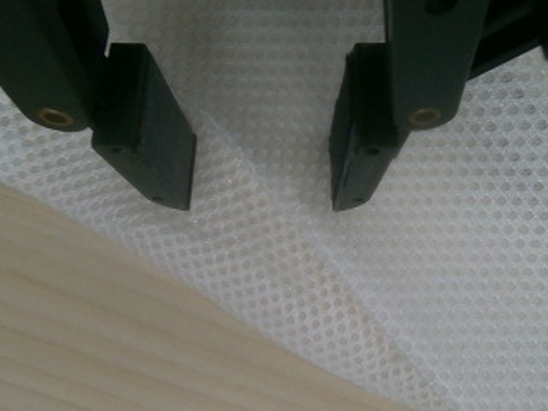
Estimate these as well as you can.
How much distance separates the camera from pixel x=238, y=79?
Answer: about 98 millimetres
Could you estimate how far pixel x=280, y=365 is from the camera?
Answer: about 135 millimetres
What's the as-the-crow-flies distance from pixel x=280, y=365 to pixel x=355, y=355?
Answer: about 28 millimetres
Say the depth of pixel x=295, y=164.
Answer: about 102 millimetres
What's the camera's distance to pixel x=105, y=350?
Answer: about 138 millimetres
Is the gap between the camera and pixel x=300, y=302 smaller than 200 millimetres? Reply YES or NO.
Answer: YES
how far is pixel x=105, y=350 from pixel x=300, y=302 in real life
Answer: about 73 millimetres
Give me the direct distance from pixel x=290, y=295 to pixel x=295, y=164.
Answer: about 52 millimetres
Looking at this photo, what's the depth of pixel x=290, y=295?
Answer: about 131 millimetres
